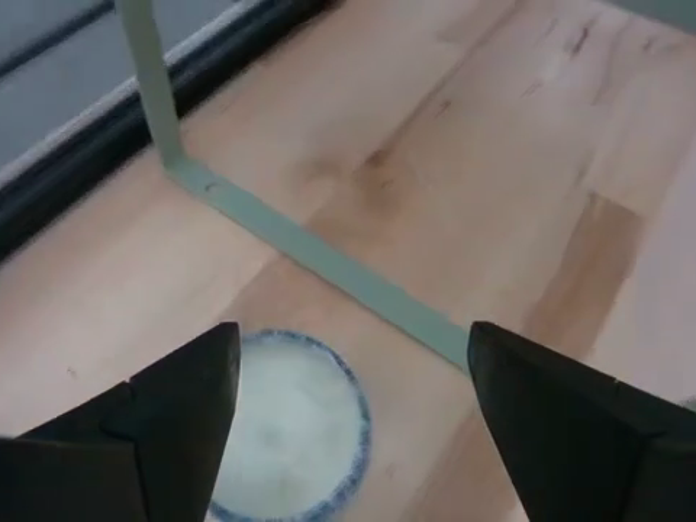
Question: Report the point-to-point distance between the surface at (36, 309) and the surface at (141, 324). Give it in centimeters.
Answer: 5.0 centimeters

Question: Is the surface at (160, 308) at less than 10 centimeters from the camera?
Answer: no

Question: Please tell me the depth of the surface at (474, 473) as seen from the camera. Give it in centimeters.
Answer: 20.0 centimeters

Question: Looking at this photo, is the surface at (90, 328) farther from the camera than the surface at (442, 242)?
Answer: no

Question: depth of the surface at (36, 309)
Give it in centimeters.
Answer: 20.9 centimeters

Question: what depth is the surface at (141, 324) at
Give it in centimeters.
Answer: 21.4 centimeters

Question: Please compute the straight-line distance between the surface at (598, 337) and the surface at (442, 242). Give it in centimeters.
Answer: 8.5 centimeters

